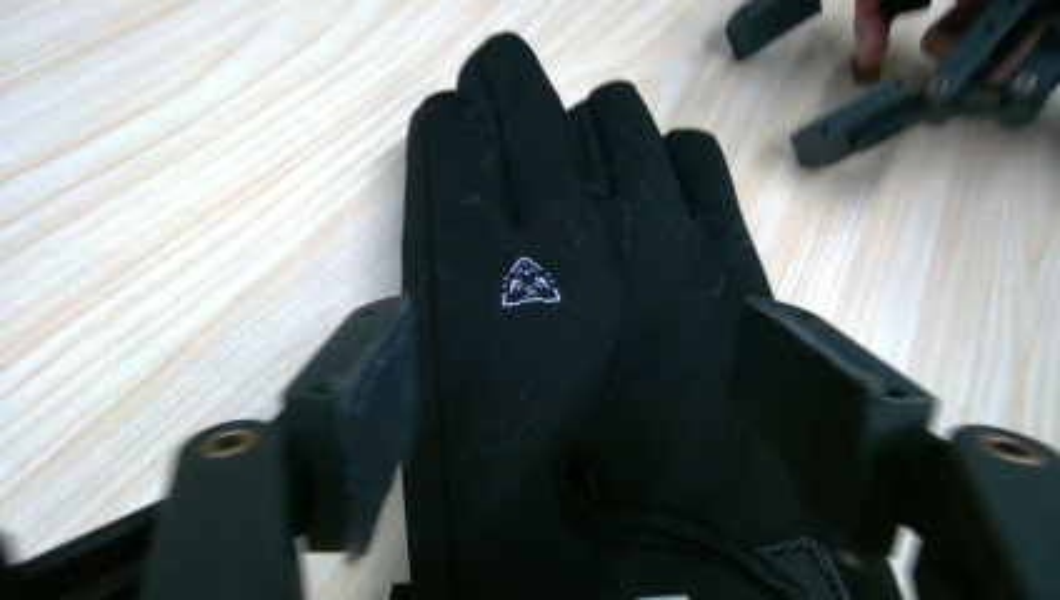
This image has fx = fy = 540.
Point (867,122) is 3 cm above the table.
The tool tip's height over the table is 5 cm.
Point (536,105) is 2 cm above the table.
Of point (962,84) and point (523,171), point (962,84) is higher.
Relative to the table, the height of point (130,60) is 0 cm.
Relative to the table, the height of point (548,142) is 2 cm.
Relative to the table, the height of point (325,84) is 0 cm.
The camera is 14 cm above the table.
